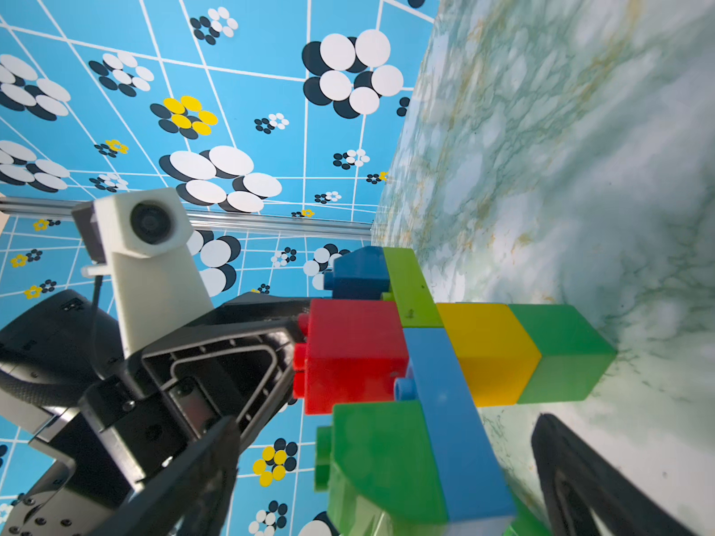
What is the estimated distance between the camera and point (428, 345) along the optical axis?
11.3 cm

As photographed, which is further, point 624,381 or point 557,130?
point 557,130

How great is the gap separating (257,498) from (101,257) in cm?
71.5

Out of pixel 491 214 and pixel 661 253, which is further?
pixel 491 214

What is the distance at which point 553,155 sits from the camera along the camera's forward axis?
158 millimetres

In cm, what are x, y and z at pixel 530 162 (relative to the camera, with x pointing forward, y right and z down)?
(17.6, 10.6, -6.0)

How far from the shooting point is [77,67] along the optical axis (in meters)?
0.525

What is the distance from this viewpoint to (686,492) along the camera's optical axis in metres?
0.095

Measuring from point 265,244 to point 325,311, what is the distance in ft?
2.698

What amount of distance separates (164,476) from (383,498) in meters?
0.050

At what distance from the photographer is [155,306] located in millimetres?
172

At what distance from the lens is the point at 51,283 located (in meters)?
0.776

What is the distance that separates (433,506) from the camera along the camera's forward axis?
0.238 feet

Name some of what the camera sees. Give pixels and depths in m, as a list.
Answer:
- lime plate [405, 282]: 0.147 m
- yellow brick [484, 352]: 0.117 m
- green base brick [563, 352]: 0.119 m

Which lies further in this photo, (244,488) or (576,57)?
(244,488)

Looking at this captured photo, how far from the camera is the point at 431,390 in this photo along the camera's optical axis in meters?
0.098

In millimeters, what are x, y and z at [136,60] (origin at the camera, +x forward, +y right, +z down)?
(506, -357, -313)

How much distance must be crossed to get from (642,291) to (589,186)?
0.051 metres
